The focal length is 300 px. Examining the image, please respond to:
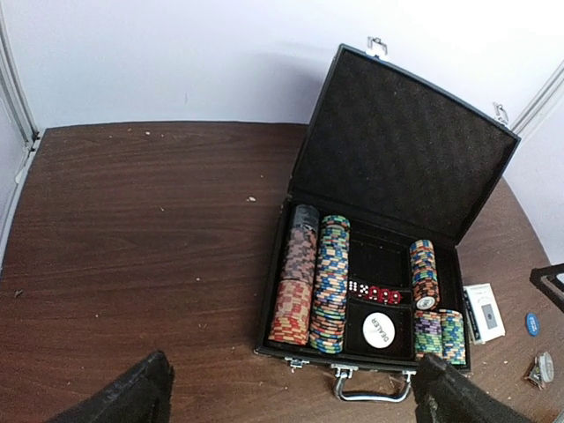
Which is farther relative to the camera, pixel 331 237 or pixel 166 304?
pixel 331 237

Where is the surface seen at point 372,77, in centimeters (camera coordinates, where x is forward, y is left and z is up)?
(31.7, -9.8, 16.9)

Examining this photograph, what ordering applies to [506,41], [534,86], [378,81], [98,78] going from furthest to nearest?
[534,86] → [506,41] → [98,78] → [378,81]

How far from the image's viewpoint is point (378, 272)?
404 mm

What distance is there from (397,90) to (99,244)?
416 mm

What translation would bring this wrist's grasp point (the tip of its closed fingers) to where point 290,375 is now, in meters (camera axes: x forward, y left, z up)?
(0.209, 0.000, -0.121)

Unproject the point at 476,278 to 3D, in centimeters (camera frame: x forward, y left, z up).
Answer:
(45.9, -33.8, -10.6)

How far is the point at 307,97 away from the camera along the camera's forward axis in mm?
505

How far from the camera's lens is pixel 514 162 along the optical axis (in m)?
0.720

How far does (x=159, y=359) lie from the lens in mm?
87

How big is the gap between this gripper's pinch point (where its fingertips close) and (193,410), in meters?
0.238

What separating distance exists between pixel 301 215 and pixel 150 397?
31.3cm

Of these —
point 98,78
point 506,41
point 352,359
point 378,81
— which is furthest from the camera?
point 506,41

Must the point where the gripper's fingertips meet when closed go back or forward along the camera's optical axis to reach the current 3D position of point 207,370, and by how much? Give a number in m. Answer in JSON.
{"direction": "forward", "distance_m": 0.189}

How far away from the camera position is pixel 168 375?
0.303 feet

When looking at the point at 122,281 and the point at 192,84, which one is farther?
the point at 192,84

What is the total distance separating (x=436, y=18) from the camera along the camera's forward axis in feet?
1.269

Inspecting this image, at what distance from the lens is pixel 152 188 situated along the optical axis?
0.387 meters

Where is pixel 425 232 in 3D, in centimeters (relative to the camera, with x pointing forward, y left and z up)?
(42.5, -20.9, -1.8)

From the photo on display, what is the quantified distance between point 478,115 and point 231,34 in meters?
0.367

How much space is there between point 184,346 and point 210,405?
70 millimetres

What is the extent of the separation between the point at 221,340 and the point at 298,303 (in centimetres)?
9.6

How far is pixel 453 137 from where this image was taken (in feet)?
1.157

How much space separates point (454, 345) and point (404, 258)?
0.491ft

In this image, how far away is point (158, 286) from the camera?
0.317 metres

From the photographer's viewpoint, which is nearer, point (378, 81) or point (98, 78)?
point (378, 81)

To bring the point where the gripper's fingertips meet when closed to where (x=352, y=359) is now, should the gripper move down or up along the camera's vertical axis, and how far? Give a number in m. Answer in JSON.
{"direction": "down", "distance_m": 0.101}
